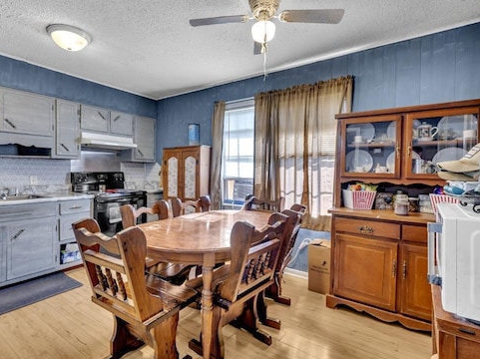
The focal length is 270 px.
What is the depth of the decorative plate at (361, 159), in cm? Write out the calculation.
Opposite edges: (346, 160), (373, 160)
Real size: about 26.9 cm
Size in pixels = 373 - 346 = 27 px
Depth = focal length * real size / size in pixels = 270 * 26.9 / 27 = 269.0 cm
